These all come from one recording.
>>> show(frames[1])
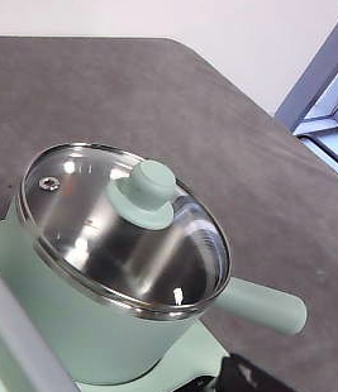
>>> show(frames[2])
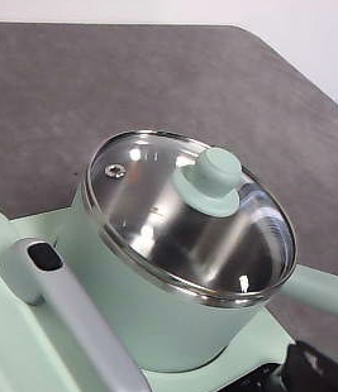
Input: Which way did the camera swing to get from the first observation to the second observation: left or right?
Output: left
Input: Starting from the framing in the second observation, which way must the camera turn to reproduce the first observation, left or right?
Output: right
